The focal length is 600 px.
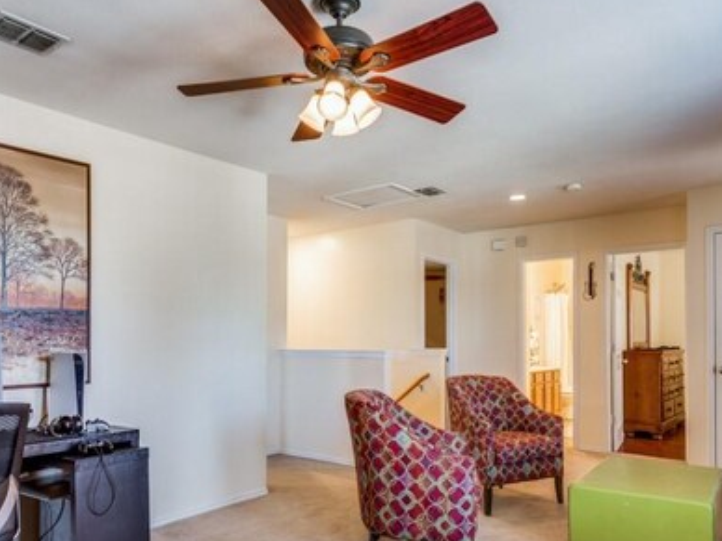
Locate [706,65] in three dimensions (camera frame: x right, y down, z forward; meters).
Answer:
(1.59, -0.94, 2.90)

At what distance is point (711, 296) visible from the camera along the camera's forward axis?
5088mm

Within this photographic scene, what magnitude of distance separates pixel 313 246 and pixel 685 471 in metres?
4.56

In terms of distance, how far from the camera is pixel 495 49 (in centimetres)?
271

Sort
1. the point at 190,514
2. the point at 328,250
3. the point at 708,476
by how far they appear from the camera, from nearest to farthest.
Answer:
the point at 708,476, the point at 190,514, the point at 328,250

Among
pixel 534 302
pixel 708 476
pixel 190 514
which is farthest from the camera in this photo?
pixel 534 302

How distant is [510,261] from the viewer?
6.90 meters

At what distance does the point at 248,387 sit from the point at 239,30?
2711mm

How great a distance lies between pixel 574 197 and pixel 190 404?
3700 mm

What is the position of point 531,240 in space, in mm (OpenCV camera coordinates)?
(1874, -311, 6755)

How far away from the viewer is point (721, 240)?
5093mm

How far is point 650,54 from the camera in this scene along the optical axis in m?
2.79

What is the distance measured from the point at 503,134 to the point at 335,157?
44.4 inches

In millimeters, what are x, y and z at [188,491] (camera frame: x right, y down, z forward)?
(-1158, 1492, 3934)

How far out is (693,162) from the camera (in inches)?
175

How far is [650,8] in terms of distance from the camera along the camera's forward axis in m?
2.42

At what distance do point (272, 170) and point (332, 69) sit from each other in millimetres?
2348

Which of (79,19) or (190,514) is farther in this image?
(190,514)

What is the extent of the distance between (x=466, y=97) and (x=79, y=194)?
222cm

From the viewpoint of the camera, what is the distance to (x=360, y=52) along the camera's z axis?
220cm

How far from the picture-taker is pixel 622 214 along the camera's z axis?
6139 millimetres

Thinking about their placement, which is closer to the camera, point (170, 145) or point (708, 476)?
point (708, 476)

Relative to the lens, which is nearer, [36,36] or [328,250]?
[36,36]
